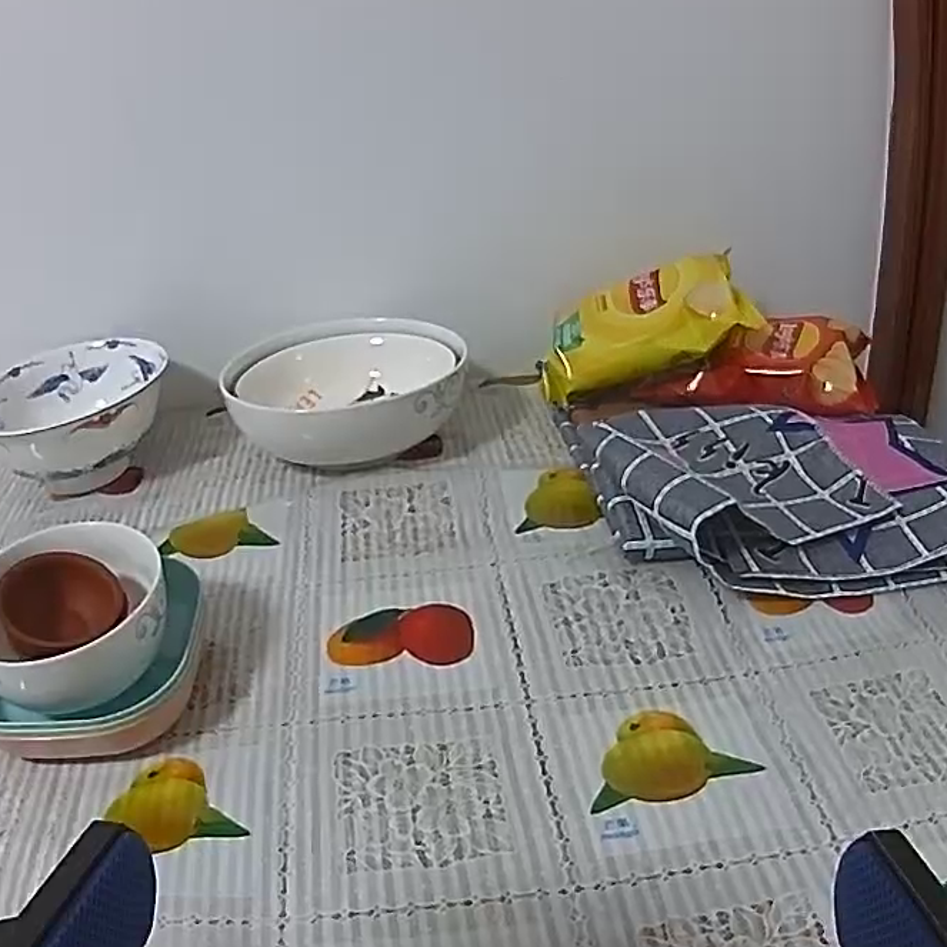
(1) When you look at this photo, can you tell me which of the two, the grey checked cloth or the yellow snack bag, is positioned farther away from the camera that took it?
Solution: yellow snack bag
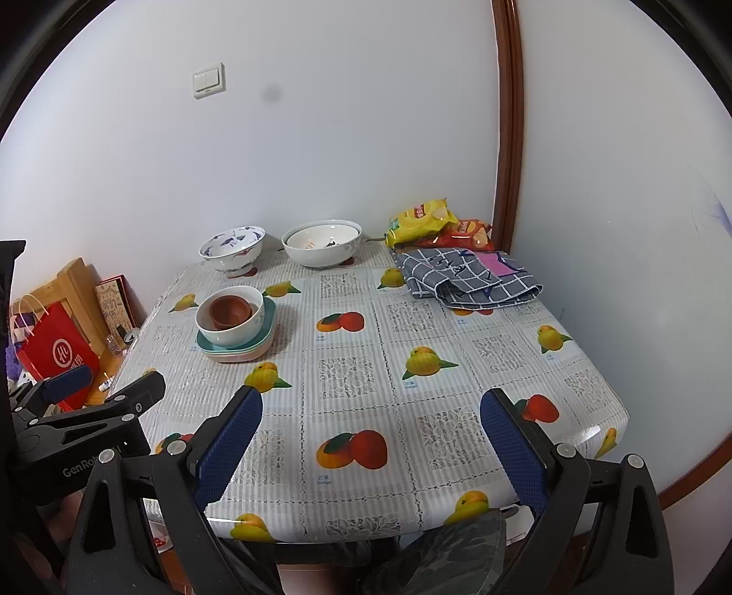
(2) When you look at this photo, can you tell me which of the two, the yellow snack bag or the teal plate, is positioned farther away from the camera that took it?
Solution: yellow snack bag
